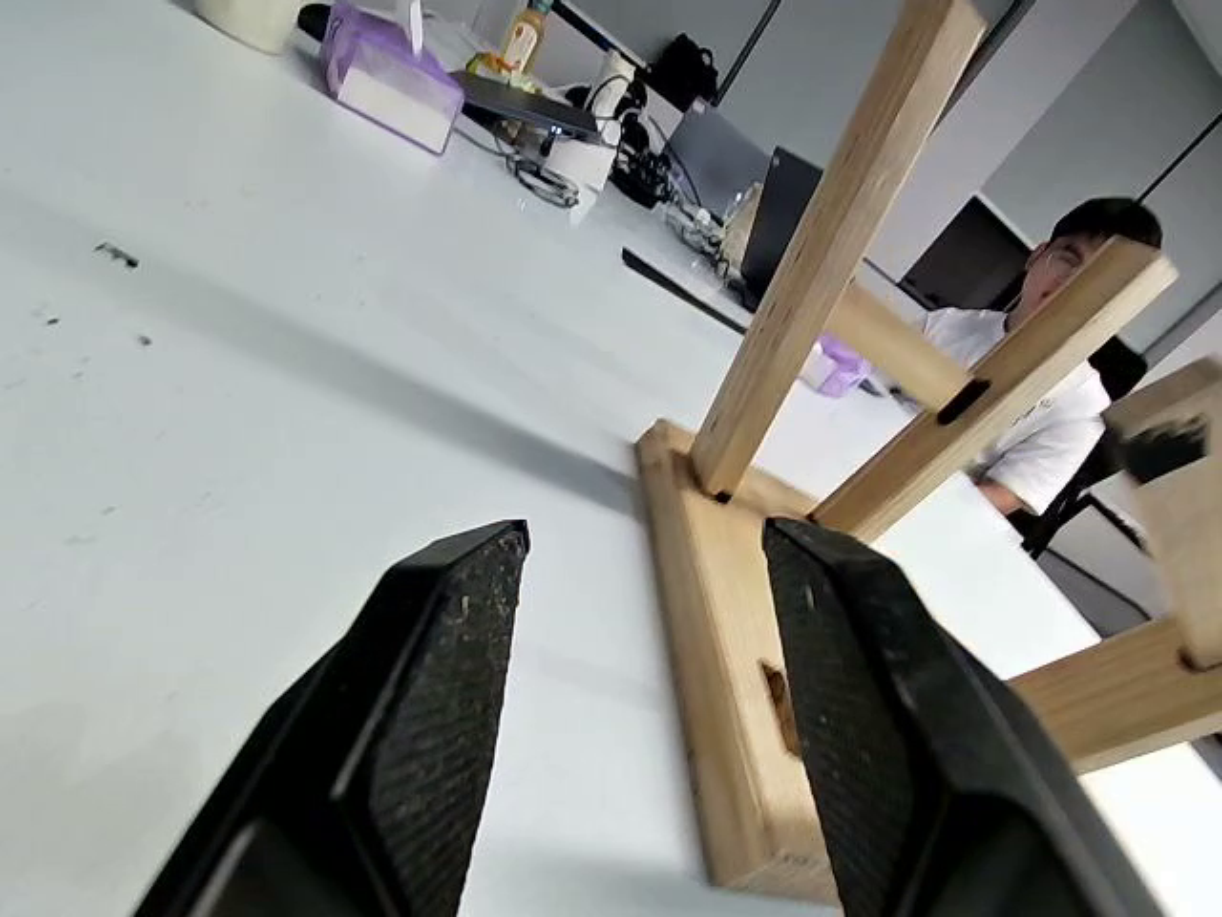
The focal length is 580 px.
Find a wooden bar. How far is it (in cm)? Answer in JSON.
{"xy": [936, 37], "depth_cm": 20.6}
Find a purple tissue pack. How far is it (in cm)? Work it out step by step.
Position in the image: (392, 86)
Edge pixels: (368, 117), (407, 40)
Size in pixels = sqrt((407 - 368)^2 + (117 - 40)^2) = 86 px
Physical size ≈ 7.1 cm
Distance = focal length * physical size / size in pixels = 580 * 7.1 / 86 = 47.9 cm
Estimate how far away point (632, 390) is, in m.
0.40
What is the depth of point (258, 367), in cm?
20.8
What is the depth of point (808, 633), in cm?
8.1
